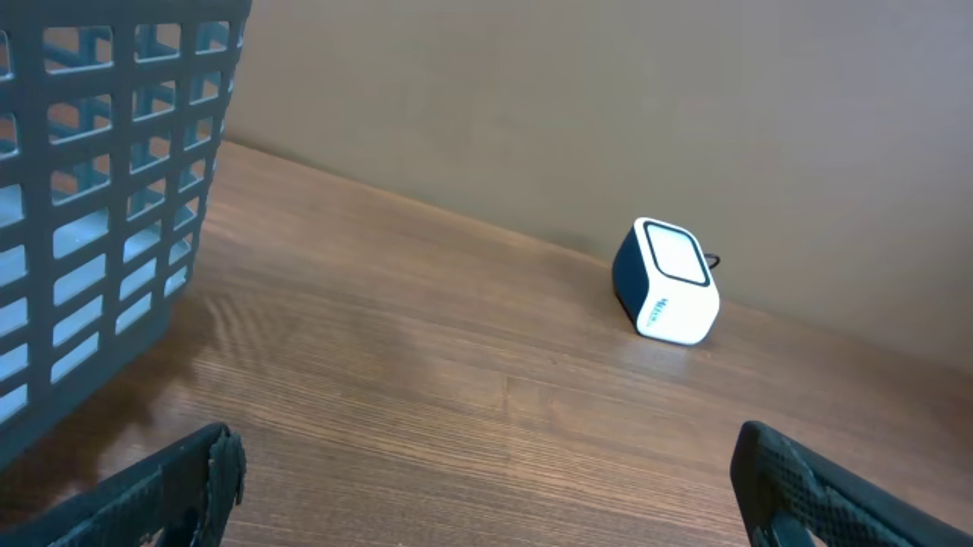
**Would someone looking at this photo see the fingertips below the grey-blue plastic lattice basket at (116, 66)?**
Yes.

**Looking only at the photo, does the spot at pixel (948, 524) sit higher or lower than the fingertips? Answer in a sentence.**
In the photo, the spot at pixel (948, 524) appears lower than the fingertips.

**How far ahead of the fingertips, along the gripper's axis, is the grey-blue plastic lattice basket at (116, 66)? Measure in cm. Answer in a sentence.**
The fingertips would draw even with the grey-blue plastic lattice basket at (116, 66) after a forward move of 10.9 cm.

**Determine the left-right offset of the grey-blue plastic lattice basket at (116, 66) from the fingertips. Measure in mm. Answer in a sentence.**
To line the gripper up with the grey-blue plastic lattice basket at (116, 66), it needs to move 126 mm to the left.

